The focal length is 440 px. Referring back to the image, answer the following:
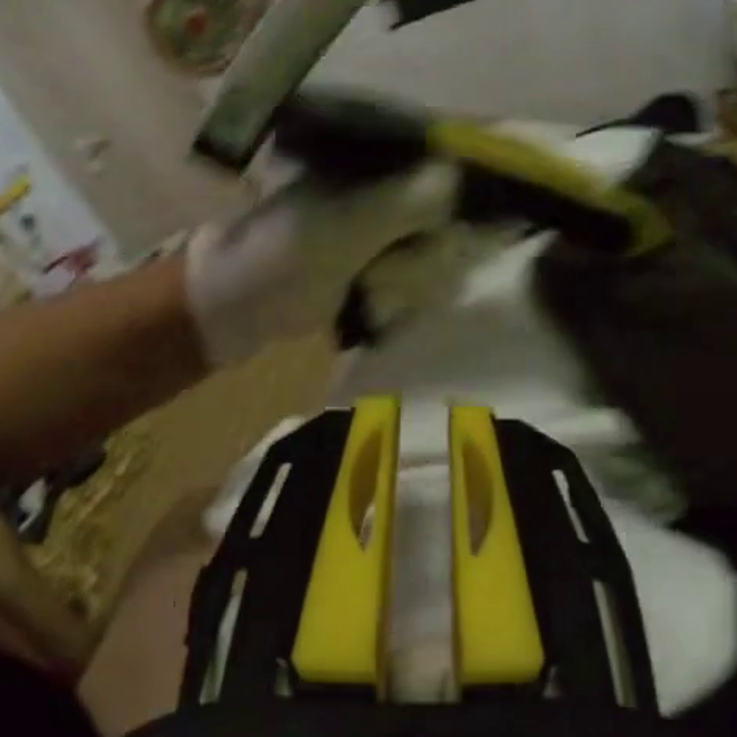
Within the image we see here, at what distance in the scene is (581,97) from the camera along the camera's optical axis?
86.92 inches

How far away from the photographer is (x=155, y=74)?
2.517 m

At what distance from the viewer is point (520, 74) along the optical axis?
7.358 feet

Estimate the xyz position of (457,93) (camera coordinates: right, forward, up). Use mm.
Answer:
(510, 2467, 1764)

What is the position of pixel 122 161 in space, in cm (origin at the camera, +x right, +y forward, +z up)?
(-154.5, 237.4, 128.8)

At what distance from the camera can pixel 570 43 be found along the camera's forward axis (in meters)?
1.978

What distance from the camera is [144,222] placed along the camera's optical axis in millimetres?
2526

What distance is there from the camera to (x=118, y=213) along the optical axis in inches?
93.04

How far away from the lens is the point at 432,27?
7.155ft

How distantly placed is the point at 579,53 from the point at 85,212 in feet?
9.678

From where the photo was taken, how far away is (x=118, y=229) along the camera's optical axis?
7.769 feet

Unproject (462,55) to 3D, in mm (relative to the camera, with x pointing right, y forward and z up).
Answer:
(501, 2263, 1915)

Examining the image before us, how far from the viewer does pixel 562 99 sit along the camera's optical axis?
226.5 cm

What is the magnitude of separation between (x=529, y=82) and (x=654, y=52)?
0.783m
